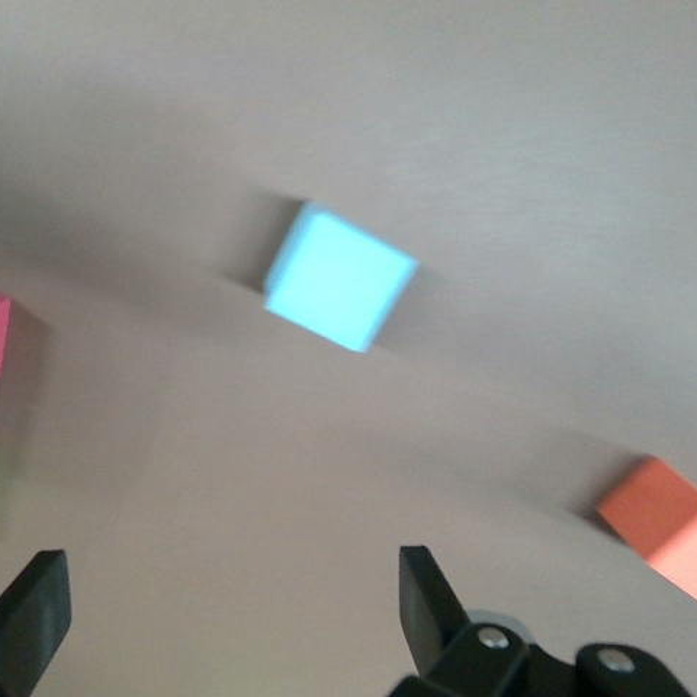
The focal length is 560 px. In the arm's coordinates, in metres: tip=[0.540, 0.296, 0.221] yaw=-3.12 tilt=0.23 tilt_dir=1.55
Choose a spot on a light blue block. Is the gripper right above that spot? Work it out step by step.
Light blue block: at (336, 279)
Where the gripper would land: (256, 324)
Offset right in the picture ≈ 0.046 m
Offset up in the picture ≈ 0.044 m
Picture right, in the arm's axes = (cos(yaw), sin(yaw)) = (cos(-3.12), sin(-3.12)) = (-1.000, -0.022)
Picture up, in the arm's axes = (-sin(yaw), cos(yaw)) = (0.022, -1.000)
Move = offset right × picture right + offset up × picture up = 0.046 × (-1.000, -0.022) + 0.044 × (0.022, -1.000) = (-0.045, -0.045) m
Goal = tip + move = (0.540, 0.296) + (-0.045, -0.045) = (0.495, 0.251) m
Length of the move = √((-0.045)² + (-0.045)²) = 0.064 m
Lined up (within 0.02 m)? 0.064 ≥ 0.02, so no
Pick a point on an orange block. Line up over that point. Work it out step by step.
Orange block: at (671, 523)
Where the gripper would land: (256, 324)
Offset right in the picture ≈ 0.278 m
Offset up in the picture ≈ -0.130 m
Picture right, in the arm's axes = (cos(yaw), sin(yaw)) = (cos(-3.12), sin(-3.12)) = (-1.000, -0.022)
Picture up, in the arm's axes = (-sin(yaw), cos(yaw)) = (0.022, -1.000)
Move = offset right × picture right + offset up × picture up = 0.278 × (-1.000, -0.022) + (-0.130) × (0.022, -1.000) = (-0.281, 0.124) m
Goal = tip + move = (0.540, 0.296) + (-0.281, 0.124) = (0.259, 0.420) m
Length of the move = √((-0.281)² + 0.124²) = 0.307 m
Lined up to begin with (within 0.02 m)? 0.307 ≥ 0.02, so no
